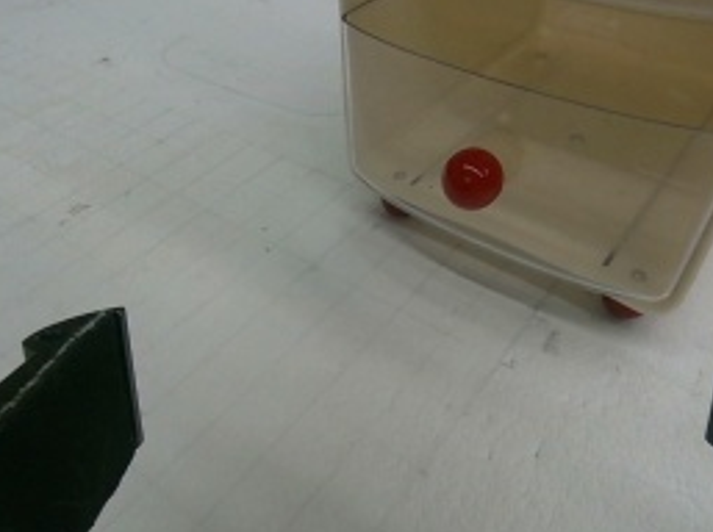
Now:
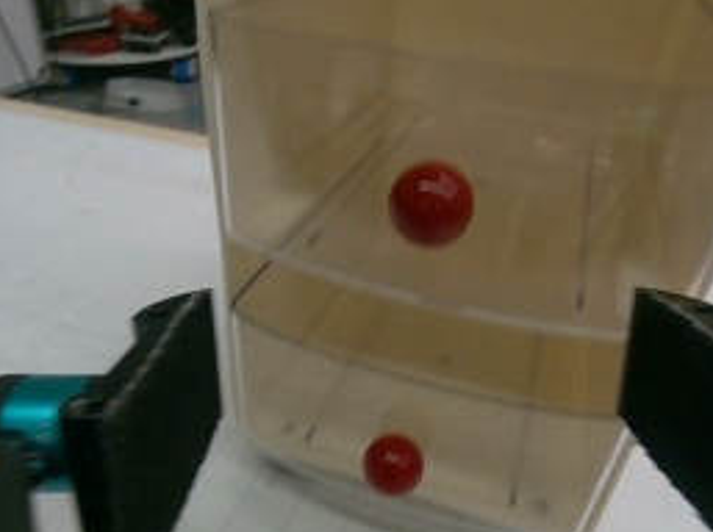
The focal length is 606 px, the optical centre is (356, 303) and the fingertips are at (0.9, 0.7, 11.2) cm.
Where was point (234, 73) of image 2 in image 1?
out of view
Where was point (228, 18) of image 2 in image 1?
out of view
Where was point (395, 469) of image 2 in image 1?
[471, 178]
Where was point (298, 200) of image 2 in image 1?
out of view
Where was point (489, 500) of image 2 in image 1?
[581, 257]
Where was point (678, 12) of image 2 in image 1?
out of view
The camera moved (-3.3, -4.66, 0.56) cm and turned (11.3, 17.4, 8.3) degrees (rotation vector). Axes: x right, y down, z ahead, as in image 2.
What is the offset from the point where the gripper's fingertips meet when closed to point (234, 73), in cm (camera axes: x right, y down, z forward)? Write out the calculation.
Same point in image 1: out of view, so can't triangulate
Estimated depth: about 15.2 cm
Right of the camera = (x - centre x) * depth / focal length = (234 - 356) * 15.2 / 606 = -3.1 cm
Down from the camera = (y - centre y) * depth / focal length = (73 - 303) * 15.2 / 606 = -5.8 cm
From the fingertips = (right, down, depth) - fingertips = (-3.1, -5.8, 15.2) - (0.9, 0.7, 11.2) = (-4.0, -6.5, 4.0) cm
Would closing now pinch that exact spot? no
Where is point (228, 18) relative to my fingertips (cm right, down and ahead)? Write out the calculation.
Same point in image 1: out of view, so can't triangulate
Estimated depth: about 14.5 cm
Right of the camera = (x - centre x) * depth / focal length = (228 - 356) * 14.5 / 606 = -3.1 cm
Down from the camera = (y - centre y) * depth / focal length = (18 - 303) * 14.5 / 606 = -6.8 cm
From the fingertips = (right, down, depth) - fingertips = (-3.1, -6.8, 14.5) - (0.9, 0.7, 11.2) = (-4.0, -7.5, 3.3) cm
Would closing now pinch that exact spot? no
